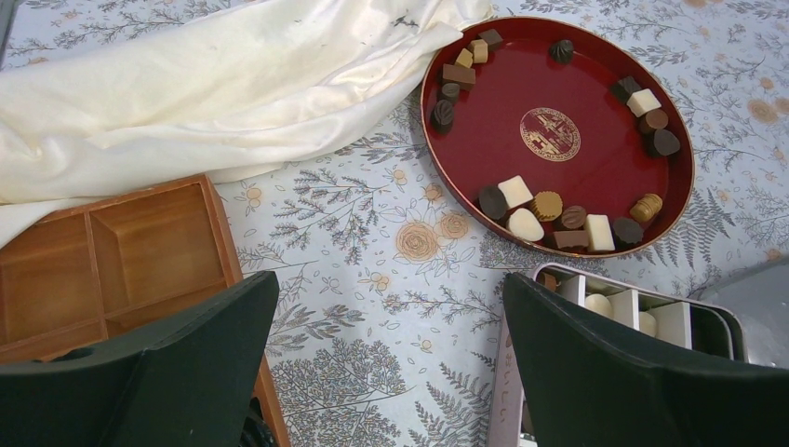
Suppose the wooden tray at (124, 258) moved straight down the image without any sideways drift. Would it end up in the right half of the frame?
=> No
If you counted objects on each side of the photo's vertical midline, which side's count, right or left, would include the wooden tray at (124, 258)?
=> Left
